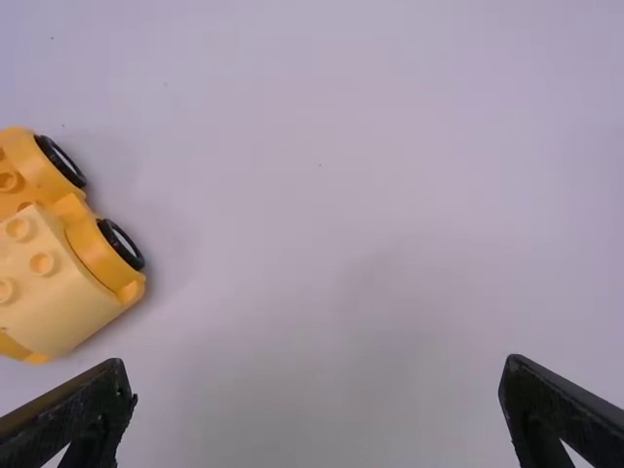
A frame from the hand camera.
does the gripper need to shift right to line up with the pale yellow block located at [55, 304]
True or false?
False

